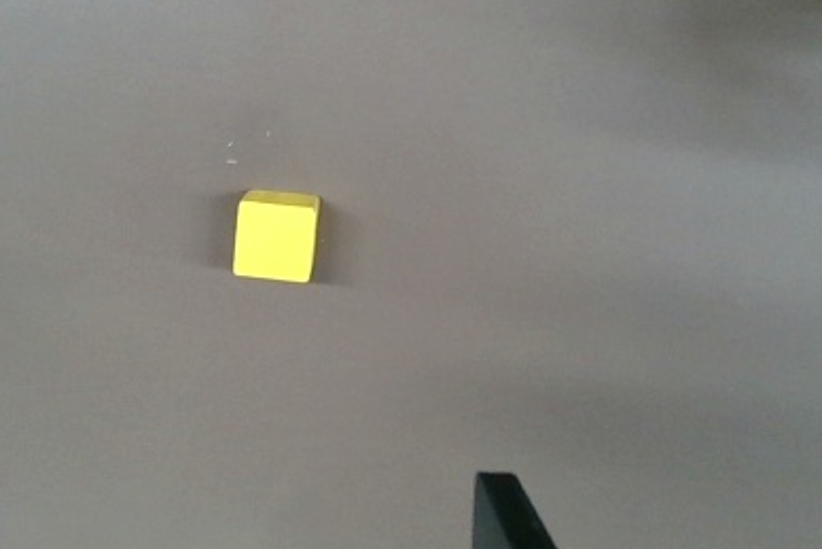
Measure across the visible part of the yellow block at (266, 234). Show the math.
Real size ≈ 4.9 cm
Edges: (235, 231), (313, 239)
Size in pixels = sqrt((313 - 235)^2 + (239 - 231)^2) = 78 px
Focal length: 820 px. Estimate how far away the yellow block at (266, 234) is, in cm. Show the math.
Depth = focal length * real size / size in pixels = 820 * 4.9 / 78 = 51.5 cm
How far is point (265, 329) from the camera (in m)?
0.589
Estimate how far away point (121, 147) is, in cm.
57.5
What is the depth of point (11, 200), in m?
0.588
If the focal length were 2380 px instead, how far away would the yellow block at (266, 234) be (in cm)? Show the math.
Depth = focal length * real size / size in pixels = 2380 * 4.9 / 78 = 149.5 cm
